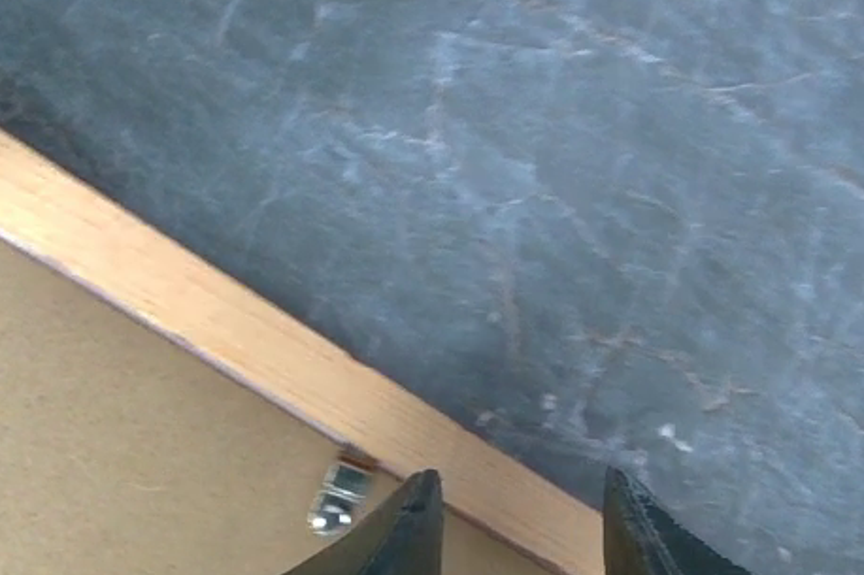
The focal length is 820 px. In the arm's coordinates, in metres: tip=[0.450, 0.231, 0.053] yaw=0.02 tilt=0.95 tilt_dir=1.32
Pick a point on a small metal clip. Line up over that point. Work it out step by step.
Small metal clip: at (346, 485)
Where the gripper would land: (491, 478)
Offset right in the image ≈ -0.028 m
Offset up in the image ≈ -0.001 m
Image right, in the arm's axes = (cos(yaw), sin(yaw)) = (cos(0.02), sin(0.02)) = (1.000, 0.020)
Image up, in the arm's axes = (-sin(yaw), cos(yaw)) = (-0.020, 1.000)
Move = offset right * image right + offset up * image up = -0.028 * (1.000, 0.020) + (-0.001) * (-0.020, 1.000) = (-0.028, -0.002) m
New position = tip + move = (0.450, 0.231) + (-0.028, -0.002) = (0.422, 0.229) m
Length of the move = sqrt((-0.028)^2 + (-0.002)^2) = 0.028 m
Lined up before the move (within 0.02 m)? 0.028 >= 0.02, so no
